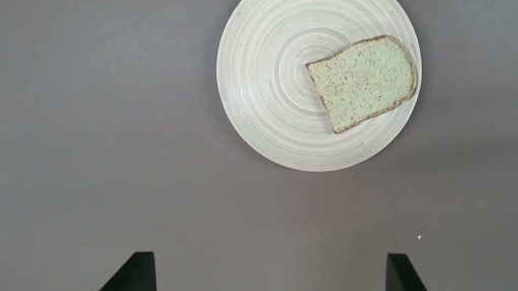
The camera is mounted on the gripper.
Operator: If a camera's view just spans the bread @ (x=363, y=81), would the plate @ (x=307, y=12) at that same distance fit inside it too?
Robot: no
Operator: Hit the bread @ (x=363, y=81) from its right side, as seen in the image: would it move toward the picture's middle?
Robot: yes
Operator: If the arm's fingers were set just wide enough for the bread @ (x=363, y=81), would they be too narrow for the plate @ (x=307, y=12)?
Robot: yes
